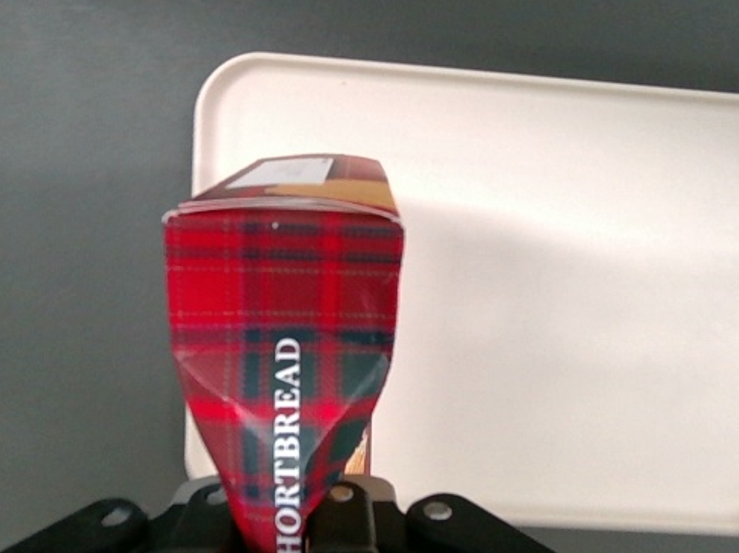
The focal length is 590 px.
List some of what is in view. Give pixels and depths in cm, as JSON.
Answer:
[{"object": "tray", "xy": [600, 322], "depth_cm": 35.5}, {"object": "red cookie box", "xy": [283, 370], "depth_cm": 9.8}]

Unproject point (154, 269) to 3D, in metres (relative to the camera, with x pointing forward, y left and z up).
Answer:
(0.327, 0.123, 0.004)

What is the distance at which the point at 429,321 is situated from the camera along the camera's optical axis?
0.345 meters

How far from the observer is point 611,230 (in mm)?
345

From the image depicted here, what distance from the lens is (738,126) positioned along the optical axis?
34.0 cm

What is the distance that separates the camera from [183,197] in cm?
32.1

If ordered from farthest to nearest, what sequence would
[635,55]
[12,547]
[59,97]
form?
[635,55]
[59,97]
[12,547]

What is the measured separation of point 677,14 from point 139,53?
29.5cm

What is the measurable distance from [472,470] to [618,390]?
0.100 meters

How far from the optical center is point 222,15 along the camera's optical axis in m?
0.305

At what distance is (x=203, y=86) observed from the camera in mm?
307

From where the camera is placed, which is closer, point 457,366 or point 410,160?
point 410,160

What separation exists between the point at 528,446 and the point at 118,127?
0.303m

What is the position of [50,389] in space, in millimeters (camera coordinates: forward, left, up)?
(335, 188, -66)

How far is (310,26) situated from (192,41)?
6.4 centimetres

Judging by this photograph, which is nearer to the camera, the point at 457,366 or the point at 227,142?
the point at 227,142

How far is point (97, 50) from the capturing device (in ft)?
0.991

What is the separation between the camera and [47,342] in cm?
33.0
